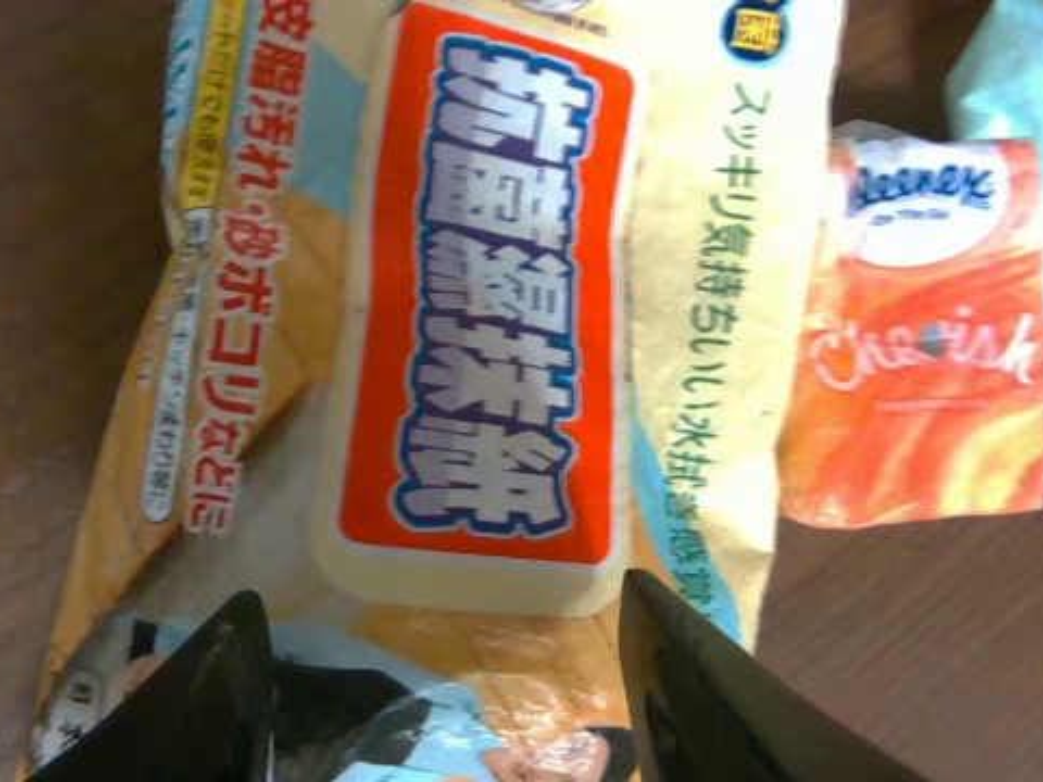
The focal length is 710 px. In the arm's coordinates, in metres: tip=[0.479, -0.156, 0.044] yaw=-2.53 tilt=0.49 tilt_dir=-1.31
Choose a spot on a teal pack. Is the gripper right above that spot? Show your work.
Teal pack: at (1037, 79)
Going straight down, the gripper lands at: (424, 646)
Error right in the image ≈ 0.126 m
Error up in the image ≈ 0.097 m
Image right, in the arm's axes = (cos(yaw), sin(yaw)) = (cos(-2.53), sin(-2.53)) = (-0.819, -0.574)
Image up, in the arm's axes = (-sin(yaw), cos(yaw)) = (0.574, -0.819)
Move = error right × image right + error up × image up = 0.126 × (-0.819, -0.574) + 0.097 × (0.574, -0.819) = (-0.048, -0.152) m
Goal = tip + move = (0.479, -0.156) + (-0.048, -0.152) = (0.431, -0.308) m
Distance to move = √((-0.048)² + (-0.152)²) = 0.159 m
Lined up (within 0.02 m)? 0.159 ≥ 0.02, so no
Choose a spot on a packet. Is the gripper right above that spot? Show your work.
Packet: at (913, 444)
Going straight down, the gripper lands at: (424, 646)
Error right in the image ≈ 0.097 m
Error up in the image ≈ 0.026 m
Image right, in the arm's axes = (cos(yaw), sin(yaw)) = (cos(-2.53), sin(-2.53)) = (-0.819, -0.574)
Image up, in the arm's axes = (-sin(yaw), cos(yaw)) = (0.574, -0.819)
Move = error right × image right + error up × image up = 0.097 × (-0.819, -0.574) + 0.026 × (0.574, -0.819) = (-0.065, -0.077) m
Goal = tip + move = (0.479, -0.156) + (-0.065, -0.077) = (0.414, -0.233) m
Distance to move = √((-0.065)² + (-0.077)²) = 0.101 m
Lined up (within 0.02 m)? 0.101 ≥ 0.02, so no
